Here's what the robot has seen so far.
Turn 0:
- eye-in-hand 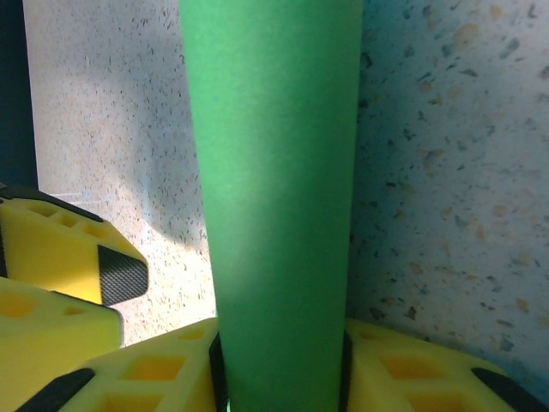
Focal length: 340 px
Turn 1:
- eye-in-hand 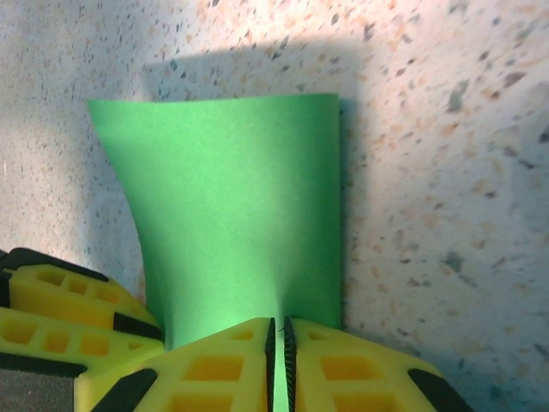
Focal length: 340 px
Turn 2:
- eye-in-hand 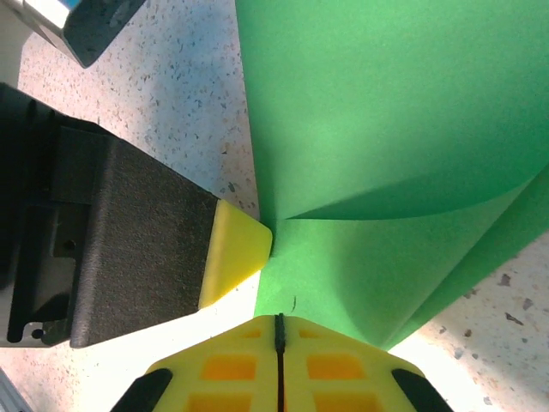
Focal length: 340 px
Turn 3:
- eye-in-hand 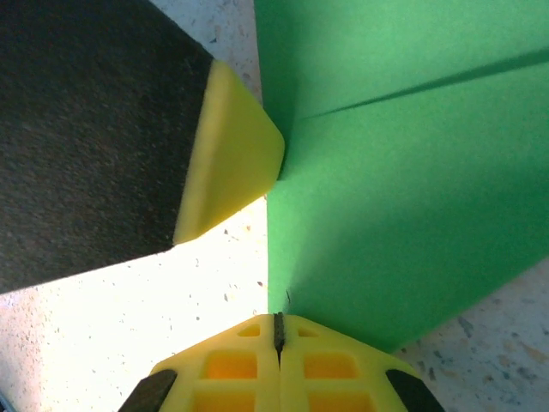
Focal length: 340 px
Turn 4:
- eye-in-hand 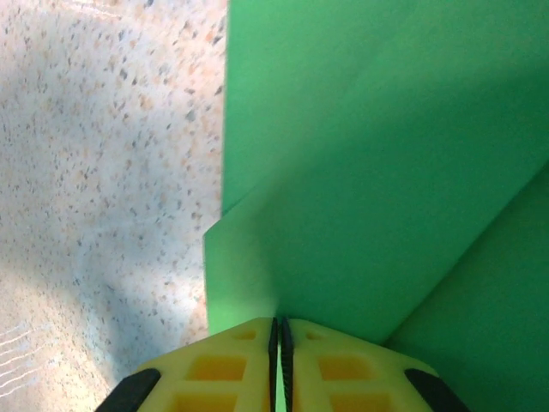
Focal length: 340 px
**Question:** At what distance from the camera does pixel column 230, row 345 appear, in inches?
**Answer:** 2.8 in.

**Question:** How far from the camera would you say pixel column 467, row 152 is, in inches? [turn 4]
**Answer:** 2.4 in.

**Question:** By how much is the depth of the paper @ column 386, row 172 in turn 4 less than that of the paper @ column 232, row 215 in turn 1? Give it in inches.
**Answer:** 1.3 in.

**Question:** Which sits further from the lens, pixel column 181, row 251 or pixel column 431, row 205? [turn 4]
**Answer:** Pixel column 181, row 251.

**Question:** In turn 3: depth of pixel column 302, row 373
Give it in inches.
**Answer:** 2.4 in.

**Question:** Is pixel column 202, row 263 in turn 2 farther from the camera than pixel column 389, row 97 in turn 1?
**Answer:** Yes.

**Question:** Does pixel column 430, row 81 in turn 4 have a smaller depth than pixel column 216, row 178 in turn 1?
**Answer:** Yes.

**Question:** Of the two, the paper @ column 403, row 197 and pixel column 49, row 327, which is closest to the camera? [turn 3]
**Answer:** The paper @ column 403, row 197.

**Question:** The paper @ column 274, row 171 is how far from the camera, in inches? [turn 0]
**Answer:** 2.1 in.

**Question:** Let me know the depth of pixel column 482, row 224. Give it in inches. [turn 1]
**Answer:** 2.5 in.

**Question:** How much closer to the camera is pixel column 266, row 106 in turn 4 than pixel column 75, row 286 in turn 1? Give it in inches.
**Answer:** 2.2 in.

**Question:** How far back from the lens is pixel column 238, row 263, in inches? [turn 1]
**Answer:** 4.1 in.

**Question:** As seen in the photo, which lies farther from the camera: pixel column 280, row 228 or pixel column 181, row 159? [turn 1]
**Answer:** Pixel column 181, row 159.

